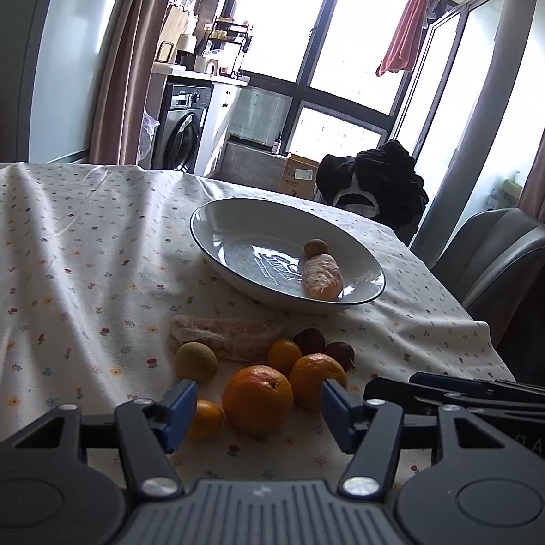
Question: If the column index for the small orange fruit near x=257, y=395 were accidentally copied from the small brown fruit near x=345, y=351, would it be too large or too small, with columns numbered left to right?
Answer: too large

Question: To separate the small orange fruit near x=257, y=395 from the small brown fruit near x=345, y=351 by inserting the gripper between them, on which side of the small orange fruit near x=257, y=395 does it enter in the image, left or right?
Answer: right

